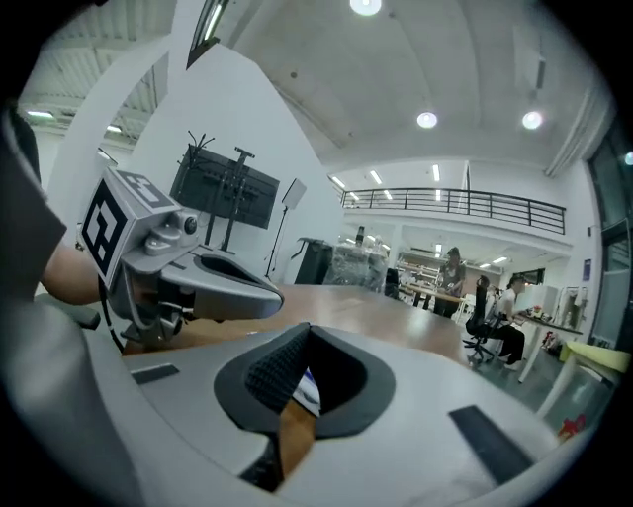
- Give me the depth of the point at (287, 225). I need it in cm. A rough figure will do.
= 244
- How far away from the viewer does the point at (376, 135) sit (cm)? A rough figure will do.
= 477
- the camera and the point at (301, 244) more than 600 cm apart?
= no
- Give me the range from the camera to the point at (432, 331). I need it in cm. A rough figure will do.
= 40
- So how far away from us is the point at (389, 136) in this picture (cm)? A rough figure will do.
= 447
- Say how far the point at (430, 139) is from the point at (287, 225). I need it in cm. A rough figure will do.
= 574
